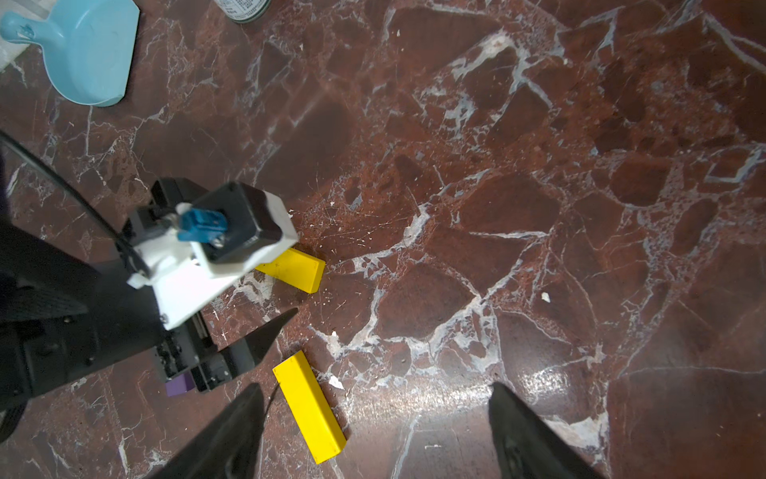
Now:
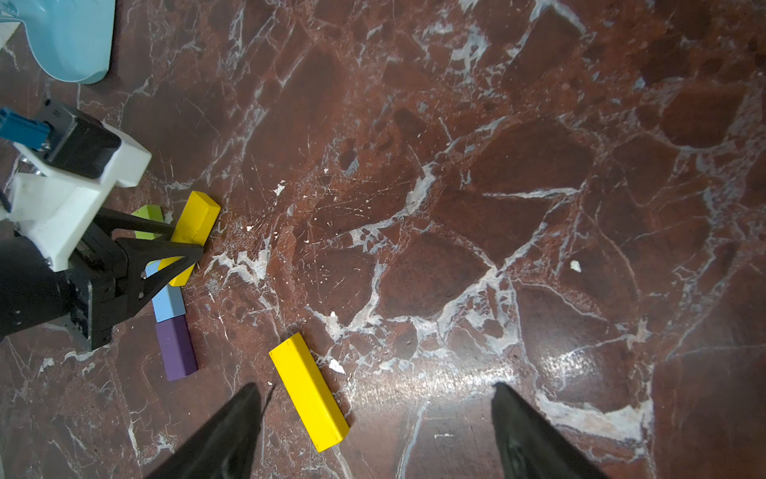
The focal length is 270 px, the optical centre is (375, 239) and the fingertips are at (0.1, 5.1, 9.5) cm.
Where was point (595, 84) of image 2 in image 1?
[560, 149]
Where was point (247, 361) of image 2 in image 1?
[249, 377]
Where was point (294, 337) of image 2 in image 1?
[297, 354]
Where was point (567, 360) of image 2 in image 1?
[539, 378]
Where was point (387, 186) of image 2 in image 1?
[387, 220]
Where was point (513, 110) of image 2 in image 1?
[495, 164]
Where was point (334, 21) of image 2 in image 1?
[344, 75]
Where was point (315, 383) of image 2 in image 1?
[315, 397]
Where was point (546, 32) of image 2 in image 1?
[521, 104]
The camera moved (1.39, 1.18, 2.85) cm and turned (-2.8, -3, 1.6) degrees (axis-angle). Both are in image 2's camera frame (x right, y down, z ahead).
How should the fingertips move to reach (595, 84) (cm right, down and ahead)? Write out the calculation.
Match in image 1: (560, 149)
Lens distortion: small, but non-square pixels can throw off triangulation
Estimated depth ≈ 17.2 cm
Right of the camera ≈ 14.1 cm
Down from the camera ≈ -9.2 cm
Offset = (right, down, depth) − fingertips = (14.1, -9.2, 17.2) − (0.1, 5.1, 9.5) = (14.0, -14.3, 7.7) cm
Between the fingers? no
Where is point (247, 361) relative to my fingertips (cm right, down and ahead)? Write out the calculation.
Match in image 1: (249, 377)
Lens distortion: small
With the camera's turn undone = (249, 377) rotated by (2.8, 3, -1.6) degrees = (272, 361)
Shift in x = 272 − 247 = 25 px
Pixels from centre = 272 − 375 = -103 px
Depth = (focal length × move right − pixels from centre × move ahead) / shift = (270 × 1.39 − (-103) × 2.85) / 25 = (375.3 − (-293.55)) / 25 = 668.85 / 25 = 26.8 cm
Right of the camera ≈ -12.6 cm
Down from the camera ≈ 11.2 cm
Offset = (right, down, depth) − fingertips = (-12.6, 11.2, 26.8) − (0.1, 5.1, 9.5) = (-12.7, 6.1, 17.3) cm
Between the fingers? no
